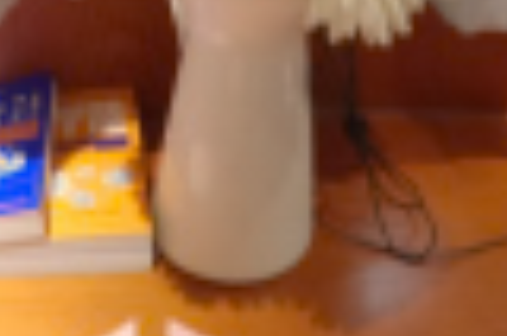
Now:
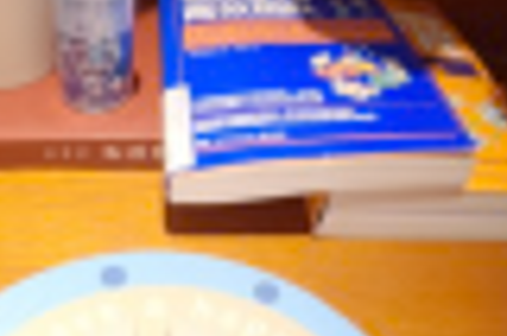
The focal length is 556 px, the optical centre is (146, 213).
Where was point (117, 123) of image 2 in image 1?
out of view
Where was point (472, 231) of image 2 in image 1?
[79, 266]
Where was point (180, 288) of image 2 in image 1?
out of view
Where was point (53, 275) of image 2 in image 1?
out of view
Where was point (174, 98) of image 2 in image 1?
out of view
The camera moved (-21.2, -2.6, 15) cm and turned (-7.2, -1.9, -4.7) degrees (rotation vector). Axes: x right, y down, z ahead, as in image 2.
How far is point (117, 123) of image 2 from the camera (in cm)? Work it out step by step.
Match in image 1: out of view, so can't triangulate
Depth ≈ 29.0 cm
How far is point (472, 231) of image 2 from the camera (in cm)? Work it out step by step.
Match in image 1: (79, 266)
Lens distortion: too large to triangulate
Depth ≈ 26.3 cm
